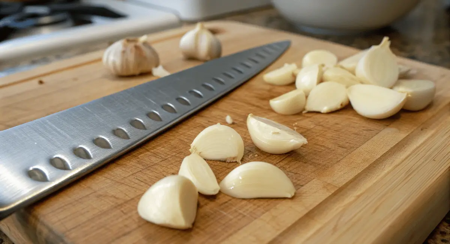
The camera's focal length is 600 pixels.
(1) What is the depth value of the whole garlic head seen at [130, 57]?
Solution: Approximately 47.7 cm
(2) How long would the whole garlic head seen at [130, 57] be if I held it up to a ruler?
Solution: Approximately 4.5 cm
